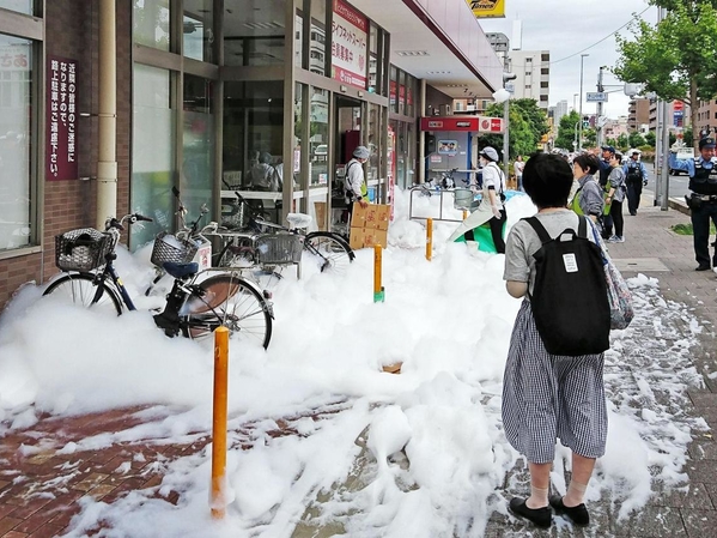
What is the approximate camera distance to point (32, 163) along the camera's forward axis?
681cm

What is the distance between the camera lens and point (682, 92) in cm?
2483

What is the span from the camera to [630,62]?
2557cm

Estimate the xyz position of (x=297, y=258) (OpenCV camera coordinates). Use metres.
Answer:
(-0.61, -0.11, 8.01)

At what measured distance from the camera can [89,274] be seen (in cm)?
645

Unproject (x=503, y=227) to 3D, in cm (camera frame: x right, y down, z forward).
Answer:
(222, -64, 1236)

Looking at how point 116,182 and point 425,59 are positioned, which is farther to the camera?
point 425,59

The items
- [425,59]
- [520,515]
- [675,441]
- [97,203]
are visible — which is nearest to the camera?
[520,515]

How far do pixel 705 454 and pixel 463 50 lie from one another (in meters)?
15.5

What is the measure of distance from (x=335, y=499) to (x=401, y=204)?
53.9 feet

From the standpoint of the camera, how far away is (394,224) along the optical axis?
636 inches

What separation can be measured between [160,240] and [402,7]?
8.19 meters

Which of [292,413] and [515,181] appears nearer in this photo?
[292,413]

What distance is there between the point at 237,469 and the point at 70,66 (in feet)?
14.4

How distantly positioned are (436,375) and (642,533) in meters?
2.29

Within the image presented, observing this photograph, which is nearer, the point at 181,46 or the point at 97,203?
the point at 97,203

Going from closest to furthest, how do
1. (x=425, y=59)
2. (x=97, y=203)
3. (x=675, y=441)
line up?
(x=675, y=441) < (x=97, y=203) < (x=425, y=59)

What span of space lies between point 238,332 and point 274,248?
1.50 metres

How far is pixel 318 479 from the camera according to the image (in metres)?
4.48

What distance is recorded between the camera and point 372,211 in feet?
41.1

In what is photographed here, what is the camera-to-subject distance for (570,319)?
367 centimetres

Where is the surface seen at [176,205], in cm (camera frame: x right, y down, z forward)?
(-215, -75, 949)

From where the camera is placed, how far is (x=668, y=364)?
695 cm
